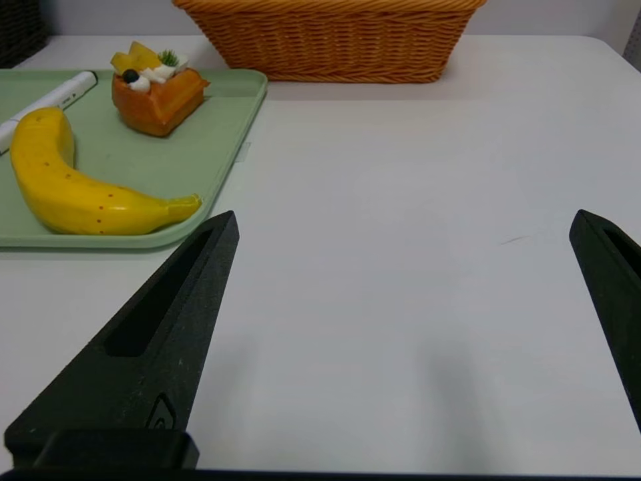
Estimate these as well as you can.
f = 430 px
The spot at pixel [53, 63] has a depth from the camera of 0.55 m.
The spot at pixel [147, 395] has a depth from the camera of 0.07 m.
The banana located at [67, 184] has a depth from the camera of 0.27 m.
The spot at pixel [374, 214] has a depth from the camera of 0.29 m.
The spot at pixel [177, 366] has a depth from the camera of 0.08 m.
The spot at pixel [394, 179] has a depth from the camera of 0.32 m.
distance from the banana located at [67, 184] to the spot at pixel [53, 63] is roughly 0.36 m
